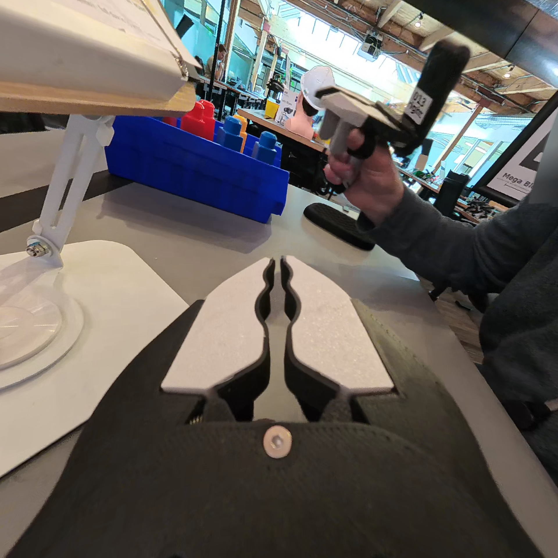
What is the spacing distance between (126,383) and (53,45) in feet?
0.348

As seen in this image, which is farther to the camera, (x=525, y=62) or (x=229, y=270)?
(x=525, y=62)

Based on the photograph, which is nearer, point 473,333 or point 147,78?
point 147,78

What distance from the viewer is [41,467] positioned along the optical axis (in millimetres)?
120

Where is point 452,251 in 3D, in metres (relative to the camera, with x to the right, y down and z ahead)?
(0.301, -0.047, 0.406)

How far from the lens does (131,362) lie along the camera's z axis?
6.9 centimetres

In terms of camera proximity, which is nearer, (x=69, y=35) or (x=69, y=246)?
(x=69, y=35)

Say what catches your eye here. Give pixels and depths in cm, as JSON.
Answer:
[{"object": "white stand", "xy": [57, 193], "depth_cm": 17.0}, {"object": "blue bin", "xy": [193, 172], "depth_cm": 36.9}]

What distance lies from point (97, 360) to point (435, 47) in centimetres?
45.9

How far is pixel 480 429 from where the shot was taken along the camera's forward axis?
0.803ft

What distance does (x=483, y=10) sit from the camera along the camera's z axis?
276.5cm

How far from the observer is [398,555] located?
36 millimetres

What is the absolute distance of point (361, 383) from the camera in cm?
6.4

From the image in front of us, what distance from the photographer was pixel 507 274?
380 millimetres

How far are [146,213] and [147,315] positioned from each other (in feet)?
0.618

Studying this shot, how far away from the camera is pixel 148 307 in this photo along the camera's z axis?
0.688 feet

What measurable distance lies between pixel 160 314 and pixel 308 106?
65.78 inches

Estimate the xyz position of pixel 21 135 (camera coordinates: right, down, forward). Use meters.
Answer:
(-0.399, -0.222, 0.363)
